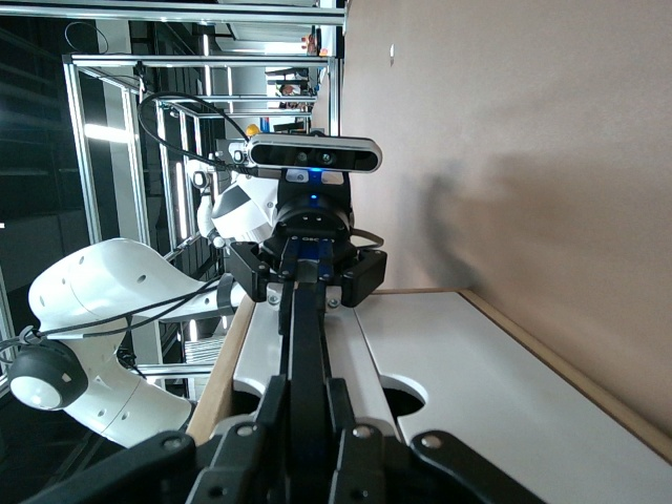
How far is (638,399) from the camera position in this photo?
0.185 meters

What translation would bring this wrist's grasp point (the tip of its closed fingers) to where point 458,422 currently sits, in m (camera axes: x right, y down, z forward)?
(0.062, 0.012, 0.009)

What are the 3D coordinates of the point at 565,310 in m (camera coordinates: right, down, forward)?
(0.133, 0.033, 0.236)

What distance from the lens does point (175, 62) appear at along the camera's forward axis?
177.6 centimetres

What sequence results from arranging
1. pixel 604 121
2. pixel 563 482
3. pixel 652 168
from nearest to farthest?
pixel 563 482 → pixel 652 168 → pixel 604 121

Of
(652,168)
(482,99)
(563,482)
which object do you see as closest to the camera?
(563,482)

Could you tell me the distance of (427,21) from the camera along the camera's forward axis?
18.64 inches

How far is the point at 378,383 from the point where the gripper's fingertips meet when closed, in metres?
0.048

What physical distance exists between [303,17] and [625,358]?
1.268 metres

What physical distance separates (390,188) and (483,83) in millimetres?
351

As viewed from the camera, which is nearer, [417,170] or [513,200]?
[513,200]

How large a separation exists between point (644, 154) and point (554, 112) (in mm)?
76

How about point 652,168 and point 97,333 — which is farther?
point 97,333

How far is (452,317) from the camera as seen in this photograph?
29.5 centimetres

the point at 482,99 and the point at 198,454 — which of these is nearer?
the point at 198,454

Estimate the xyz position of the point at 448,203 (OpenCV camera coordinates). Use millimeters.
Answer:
(114, -52, 421)

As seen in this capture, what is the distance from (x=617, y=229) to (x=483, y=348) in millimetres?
97

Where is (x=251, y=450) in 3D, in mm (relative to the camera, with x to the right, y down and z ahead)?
(-23, 52, 106)

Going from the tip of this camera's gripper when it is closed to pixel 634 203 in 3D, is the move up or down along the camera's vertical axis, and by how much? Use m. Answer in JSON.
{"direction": "up", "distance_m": 0.083}

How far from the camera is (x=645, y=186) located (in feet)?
0.588

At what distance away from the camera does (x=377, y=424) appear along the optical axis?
16.7 centimetres

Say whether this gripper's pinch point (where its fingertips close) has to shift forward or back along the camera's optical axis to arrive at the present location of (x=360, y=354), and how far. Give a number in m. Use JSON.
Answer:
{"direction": "forward", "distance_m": 0.068}

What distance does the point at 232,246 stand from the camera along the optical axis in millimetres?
312

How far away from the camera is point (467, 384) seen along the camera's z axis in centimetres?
20.1

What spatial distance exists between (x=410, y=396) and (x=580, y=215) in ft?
0.445

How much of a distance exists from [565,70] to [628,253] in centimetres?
11.4

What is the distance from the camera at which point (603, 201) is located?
8.07 inches
